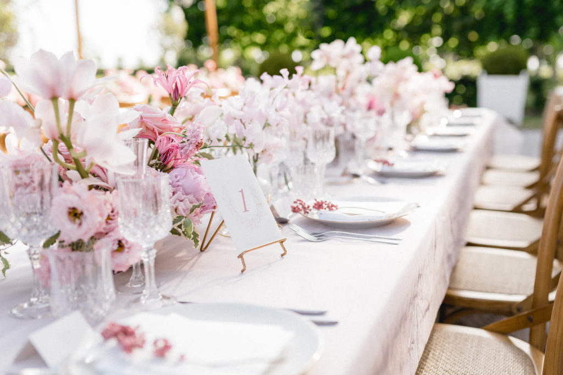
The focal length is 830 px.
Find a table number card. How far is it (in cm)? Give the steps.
Pixel: (241, 203)
Edges: (219, 159), (284, 253)
Size in pixels = sqrt((284 - 219)^2 + (253 - 159)^2) = 114 px
Actual size: about 17.5 cm
Depth = focal length * actual size / size in pixels = 830 * 17.5 / 114 = 127.4 cm
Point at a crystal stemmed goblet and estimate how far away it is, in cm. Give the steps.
Pixel: (138, 172)
Edges: (132, 293), (139, 138)
Size in pixels = sqrt((139 - 132)^2 + (293 - 138)^2) = 155 px
Actual size: about 21.9 cm
Depth = focal length * actual size / size in pixels = 830 * 21.9 / 155 = 117.3 cm
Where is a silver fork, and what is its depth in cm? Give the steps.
Pixel: (340, 232)
Edges: (289, 227), (402, 238)
Size in pixels = sqrt((402 - 289)^2 + (238 - 227)^2) = 114 px
Actual size: about 19.2 cm
Depth = focal length * actual size / size in pixels = 830 * 19.2 / 114 = 139.8 cm
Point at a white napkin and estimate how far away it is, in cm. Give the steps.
Pixel: (362, 210)
Edges: (317, 215), (404, 207)
Size in pixels = sqrt((404 - 317)^2 + (215 - 207)^2) = 87 px
Actual size: about 15.8 cm
Depth = focal length * actual size / size in pixels = 830 * 15.8 / 87 = 150.7 cm
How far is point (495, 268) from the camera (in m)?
1.853
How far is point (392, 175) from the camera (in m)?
1.902
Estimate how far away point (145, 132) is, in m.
1.230
